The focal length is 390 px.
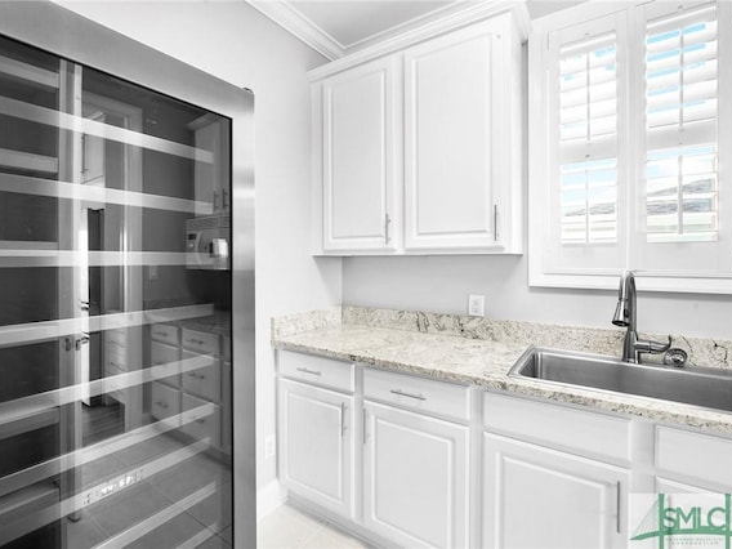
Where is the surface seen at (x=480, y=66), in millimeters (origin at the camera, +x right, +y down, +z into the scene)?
(510, -939, 1776)

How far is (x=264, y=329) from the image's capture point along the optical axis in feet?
6.59

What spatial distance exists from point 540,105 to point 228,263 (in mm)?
1719

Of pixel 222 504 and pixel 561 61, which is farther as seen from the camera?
pixel 561 61

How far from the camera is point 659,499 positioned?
4.01 ft

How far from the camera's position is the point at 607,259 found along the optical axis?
182 centimetres

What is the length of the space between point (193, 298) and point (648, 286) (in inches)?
71.1

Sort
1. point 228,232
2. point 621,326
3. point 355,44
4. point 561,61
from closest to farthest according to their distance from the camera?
point 228,232 → point 621,326 → point 561,61 → point 355,44

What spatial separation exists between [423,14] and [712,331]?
2.05m

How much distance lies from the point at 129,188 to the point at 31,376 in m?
0.39

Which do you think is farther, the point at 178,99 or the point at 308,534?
the point at 308,534

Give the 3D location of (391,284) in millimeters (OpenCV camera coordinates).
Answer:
(150, 60, 2413)

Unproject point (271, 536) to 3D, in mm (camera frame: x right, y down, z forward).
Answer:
(-456, 1252, 1829)

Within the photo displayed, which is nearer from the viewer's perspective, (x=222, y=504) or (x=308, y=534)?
(x=222, y=504)

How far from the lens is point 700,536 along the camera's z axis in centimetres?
117

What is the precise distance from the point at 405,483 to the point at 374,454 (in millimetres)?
173

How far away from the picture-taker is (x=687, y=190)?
165 centimetres

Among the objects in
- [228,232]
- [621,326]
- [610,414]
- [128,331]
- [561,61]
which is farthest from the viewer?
[561,61]

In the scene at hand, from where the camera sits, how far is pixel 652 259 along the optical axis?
5.66 feet

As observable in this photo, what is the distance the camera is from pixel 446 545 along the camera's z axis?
5.11 feet

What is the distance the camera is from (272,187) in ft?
6.73

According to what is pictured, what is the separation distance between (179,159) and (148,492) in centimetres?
76

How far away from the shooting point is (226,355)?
991 mm
